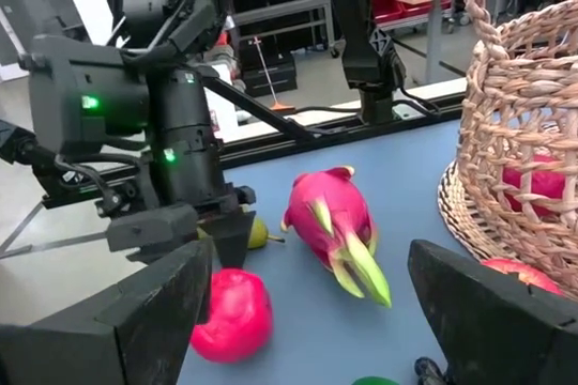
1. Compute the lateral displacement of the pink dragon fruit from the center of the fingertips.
Right by 4.2 cm.
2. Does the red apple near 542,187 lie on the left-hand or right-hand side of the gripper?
Right.
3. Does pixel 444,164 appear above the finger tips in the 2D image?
Yes.
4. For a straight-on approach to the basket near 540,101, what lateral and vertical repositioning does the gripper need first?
Right by 16.5 cm and up by 3.4 cm.
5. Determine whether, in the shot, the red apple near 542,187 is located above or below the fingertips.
Above.
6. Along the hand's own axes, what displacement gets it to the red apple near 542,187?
Right by 19.4 cm, down by 3.1 cm and forward by 15.1 cm.
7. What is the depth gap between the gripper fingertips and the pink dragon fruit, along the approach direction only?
21.4 cm.
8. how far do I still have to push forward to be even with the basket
13.9 cm.
